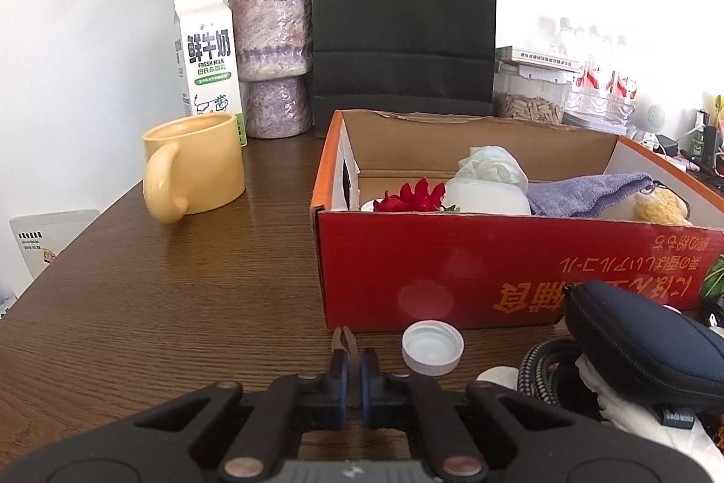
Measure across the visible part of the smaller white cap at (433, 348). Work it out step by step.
Real size ≈ 3.0 cm
Opposite edges: (401, 344), (462, 352)
Size in pixels = √((462 − 401)² + (352 − 344)²) = 62 px
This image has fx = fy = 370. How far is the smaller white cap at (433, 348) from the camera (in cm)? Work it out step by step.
Distance = focal length × real size / size in pixels = 370 × 3.0 / 62 = 17.9 cm
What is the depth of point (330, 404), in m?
0.091
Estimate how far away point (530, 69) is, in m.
0.412
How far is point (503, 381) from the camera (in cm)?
15.3
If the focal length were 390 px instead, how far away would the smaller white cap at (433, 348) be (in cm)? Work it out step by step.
Distance = focal length × real size / size in pixels = 390 × 3.0 / 62 = 18.9 cm
